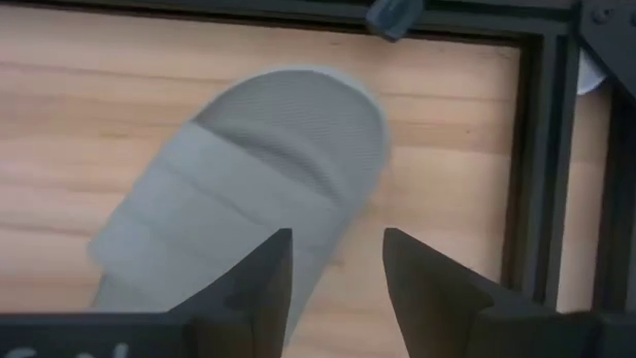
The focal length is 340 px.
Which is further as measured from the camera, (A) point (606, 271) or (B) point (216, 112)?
(A) point (606, 271)

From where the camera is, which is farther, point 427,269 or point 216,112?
point 216,112

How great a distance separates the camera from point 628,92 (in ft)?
0.579

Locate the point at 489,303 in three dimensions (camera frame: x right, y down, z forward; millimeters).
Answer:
(31, 23, 61)

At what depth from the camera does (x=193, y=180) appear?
0.145 m

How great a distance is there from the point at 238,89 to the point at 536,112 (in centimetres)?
15.9

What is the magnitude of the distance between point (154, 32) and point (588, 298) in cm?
29.7

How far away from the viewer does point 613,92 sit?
0.192 meters

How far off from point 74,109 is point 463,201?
237mm

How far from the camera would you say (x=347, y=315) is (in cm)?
19.6

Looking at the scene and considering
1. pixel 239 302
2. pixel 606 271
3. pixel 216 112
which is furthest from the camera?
pixel 606 271

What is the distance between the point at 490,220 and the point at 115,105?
231 millimetres

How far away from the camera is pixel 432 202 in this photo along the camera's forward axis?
19.7 centimetres

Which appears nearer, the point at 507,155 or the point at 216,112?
the point at 216,112

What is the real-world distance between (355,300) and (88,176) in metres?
0.174

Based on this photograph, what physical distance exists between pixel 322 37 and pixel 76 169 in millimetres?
165

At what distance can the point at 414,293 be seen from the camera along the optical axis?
0.082 meters

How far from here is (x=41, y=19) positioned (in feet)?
0.637

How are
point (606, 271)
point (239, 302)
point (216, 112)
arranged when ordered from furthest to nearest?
point (606, 271) → point (216, 112) → point (239, 302)

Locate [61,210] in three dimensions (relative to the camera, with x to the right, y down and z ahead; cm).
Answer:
(-15.4, 1.9, 19.5)

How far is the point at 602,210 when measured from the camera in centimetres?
19.3

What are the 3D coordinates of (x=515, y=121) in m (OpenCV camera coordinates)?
(0.115, -0.034, 0.196)

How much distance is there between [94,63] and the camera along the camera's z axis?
0.194 metres
